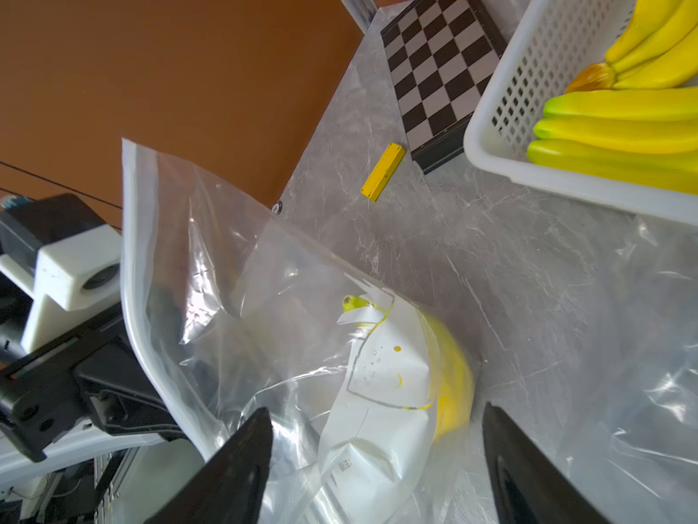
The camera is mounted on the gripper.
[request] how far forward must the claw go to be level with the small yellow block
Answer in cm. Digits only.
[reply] 41.3
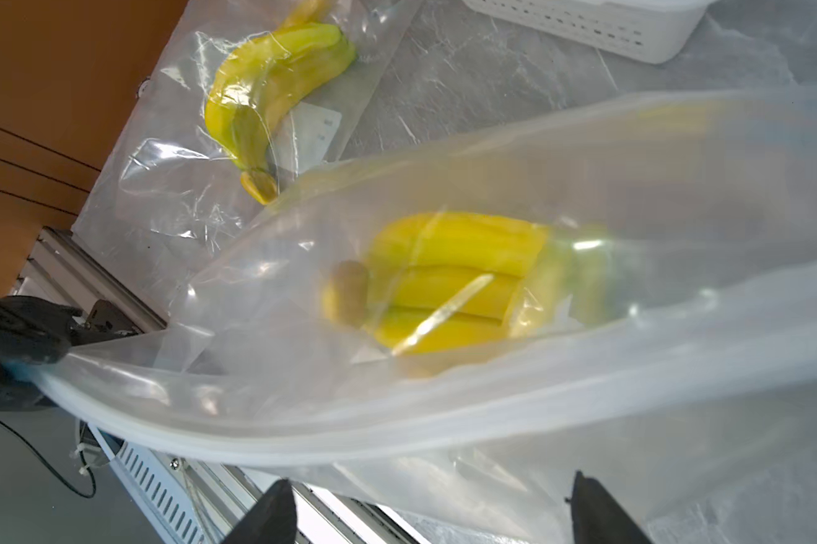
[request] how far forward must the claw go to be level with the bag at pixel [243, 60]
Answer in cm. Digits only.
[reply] 34.8
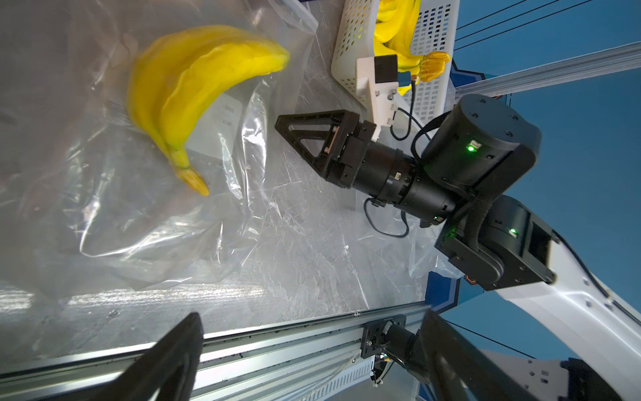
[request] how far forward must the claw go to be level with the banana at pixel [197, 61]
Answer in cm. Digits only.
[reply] 13.5
